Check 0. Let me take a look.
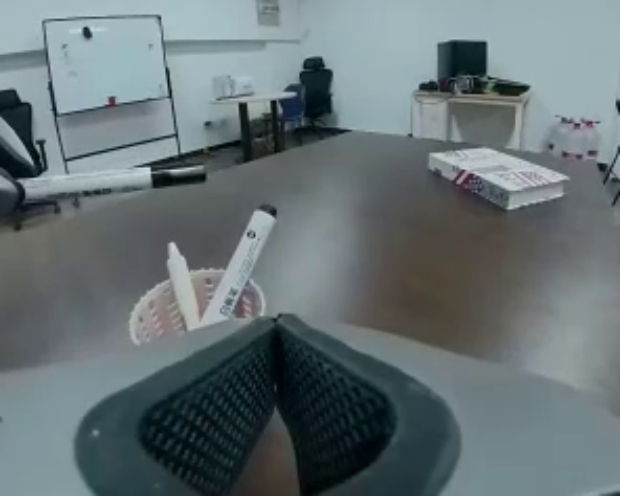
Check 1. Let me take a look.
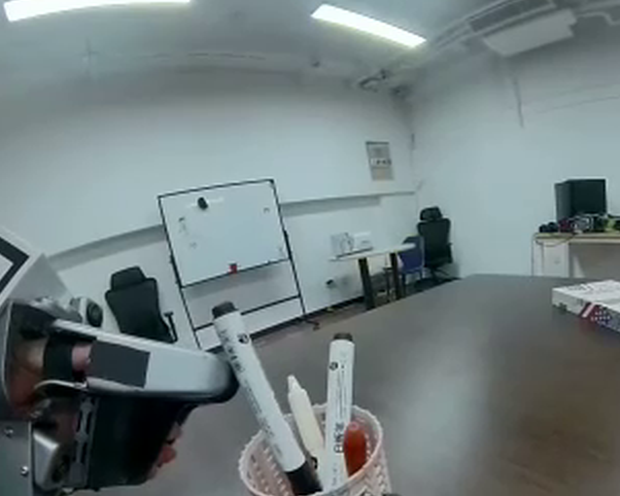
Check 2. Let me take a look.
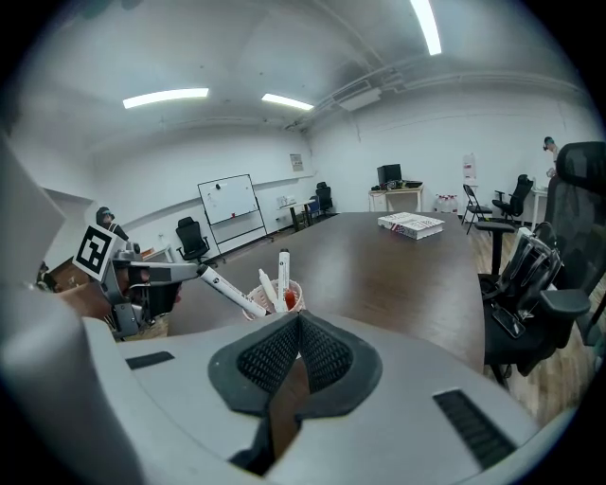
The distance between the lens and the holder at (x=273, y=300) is twenty-one centimetres.
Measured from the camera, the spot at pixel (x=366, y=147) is three hundred sixteen centimetres away.
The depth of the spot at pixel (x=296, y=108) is three hundred three centimetres.
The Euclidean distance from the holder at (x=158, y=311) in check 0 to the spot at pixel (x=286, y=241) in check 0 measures twenty-seven centimetres.
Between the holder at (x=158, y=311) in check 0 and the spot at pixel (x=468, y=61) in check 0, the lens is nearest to the holder at (x=158, y=311) in check 0.
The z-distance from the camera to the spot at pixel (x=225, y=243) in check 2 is three hundred twenty centimetres.
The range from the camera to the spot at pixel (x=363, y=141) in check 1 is four hundred fifty-nine centimetres.
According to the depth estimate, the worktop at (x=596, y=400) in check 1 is twenty-two centimetres from the camera.
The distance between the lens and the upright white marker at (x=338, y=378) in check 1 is seventeen centimetres.
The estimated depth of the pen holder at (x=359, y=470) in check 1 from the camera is thirteen centimetres.
